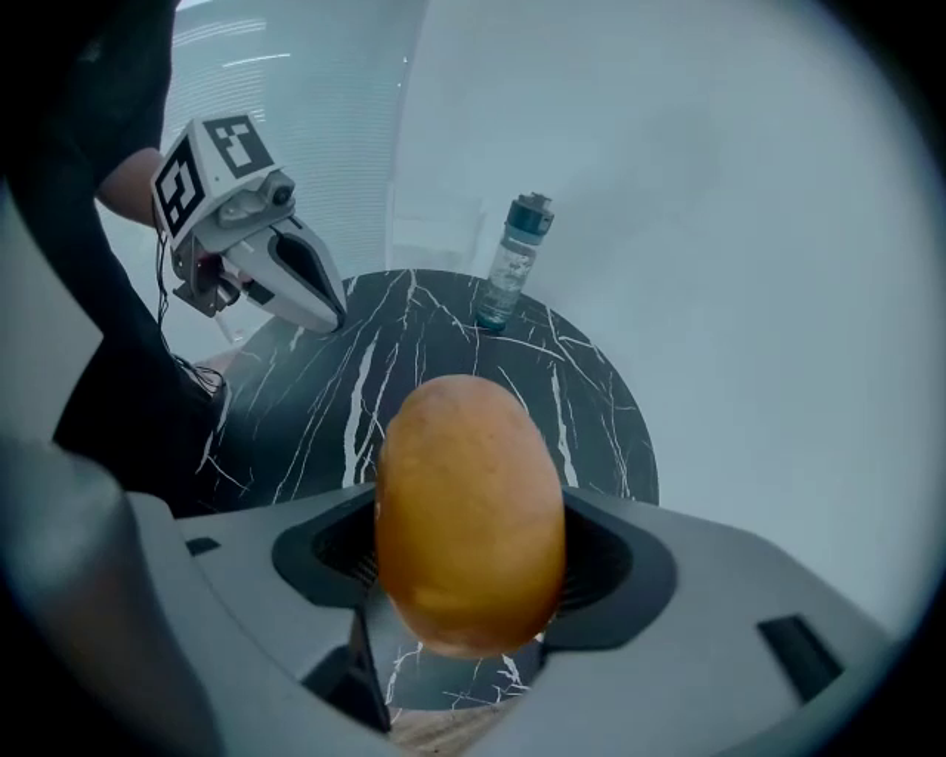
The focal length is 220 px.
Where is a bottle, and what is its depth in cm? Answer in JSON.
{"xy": [529, 216], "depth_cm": 29.5}
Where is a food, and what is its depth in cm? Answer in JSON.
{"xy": [467, 500], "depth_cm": 5.9}
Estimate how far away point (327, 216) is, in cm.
62.9
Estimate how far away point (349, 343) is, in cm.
35.5
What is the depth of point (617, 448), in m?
0.359
